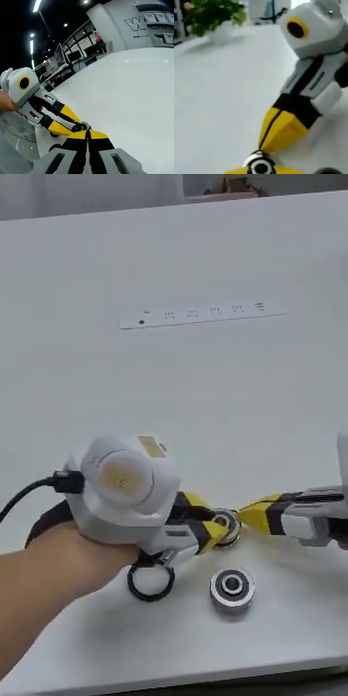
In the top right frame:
Seen from the camera, the spot at (254, 32) lies further off than the spot at (209, 32) by about 0.315 m.
Checking the wheel at (260, 168) against the spot at (218, 16), the farther from the camera turns out to be the spot at (218, 16).
From the wheel at (260, 168) to the spot at (218, 16) it is 0.704 m.
The distance from the camera to the spot at (236, 99) is 0.248 m.
Between the spot at (212, 85) and the spot at (321, 33), the one lying at greater depth is the spot at (212, 85).
